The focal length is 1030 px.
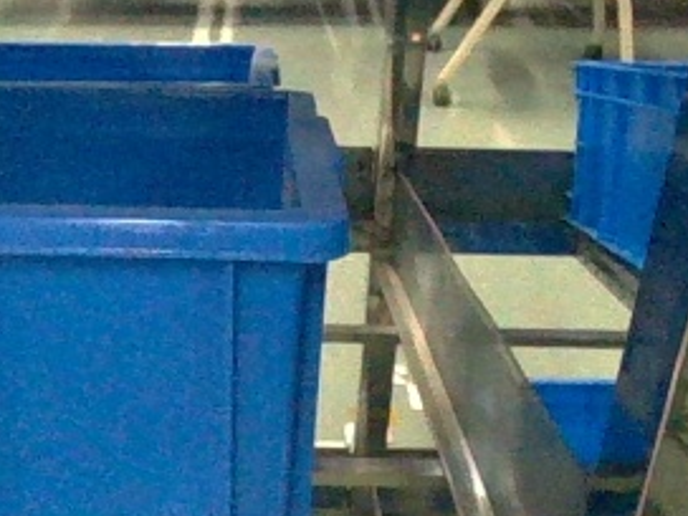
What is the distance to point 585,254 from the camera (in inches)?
40.34

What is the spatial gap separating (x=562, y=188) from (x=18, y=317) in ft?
2.640

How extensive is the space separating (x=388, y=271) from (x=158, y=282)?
1.986ft

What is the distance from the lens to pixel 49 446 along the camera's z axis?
15.04 inches

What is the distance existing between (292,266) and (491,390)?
0.798 feet

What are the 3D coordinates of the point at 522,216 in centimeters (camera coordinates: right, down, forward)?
(18.5, -4.4, 109.4)

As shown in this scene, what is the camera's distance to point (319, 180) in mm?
411

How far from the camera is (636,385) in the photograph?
31.1 cm

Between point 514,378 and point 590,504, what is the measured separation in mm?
195

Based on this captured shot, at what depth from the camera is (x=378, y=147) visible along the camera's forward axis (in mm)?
1050

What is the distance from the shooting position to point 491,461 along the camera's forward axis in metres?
0.562

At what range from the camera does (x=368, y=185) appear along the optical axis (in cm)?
106.0

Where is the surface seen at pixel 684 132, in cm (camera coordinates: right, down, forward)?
(9.1, -3.4, 28.2)

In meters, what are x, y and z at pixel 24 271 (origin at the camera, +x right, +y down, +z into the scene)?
(-0.113, 0.005, 0.354)

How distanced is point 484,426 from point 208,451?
239 mm

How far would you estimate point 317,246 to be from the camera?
35.2 cm

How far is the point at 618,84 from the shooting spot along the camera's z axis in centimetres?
97.0
